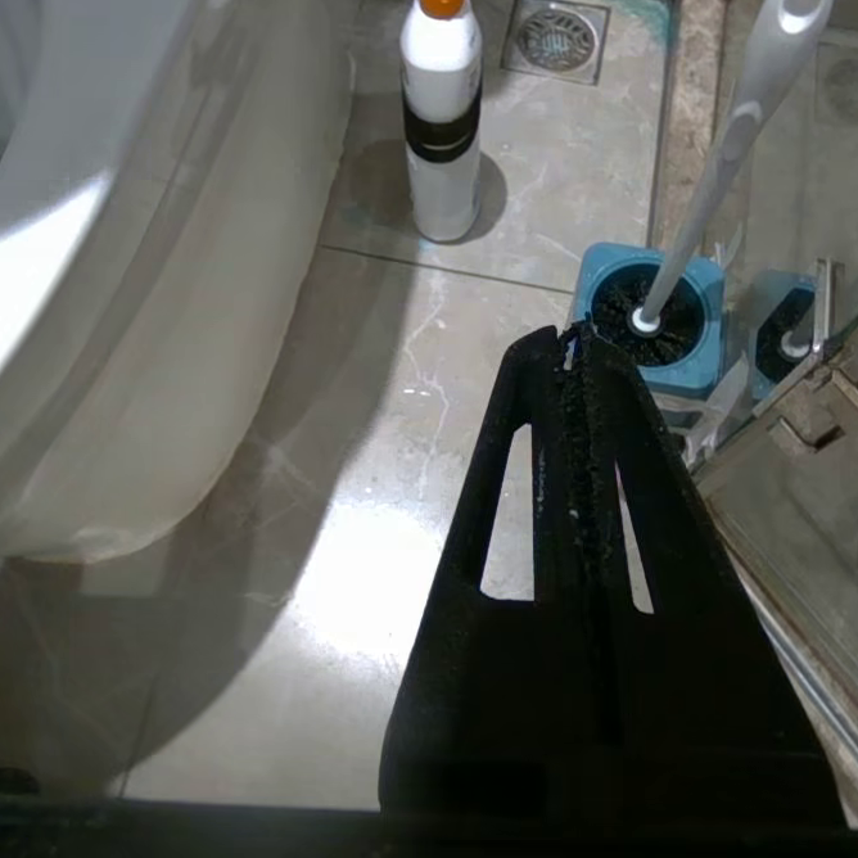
Cutting the print down the middle and keeping only the right piece, would you still have most of the floor drain?
Yes.
Which side of the floor drain do I nudge, right or left, so it ends up closer to the middle of the image?
Right.
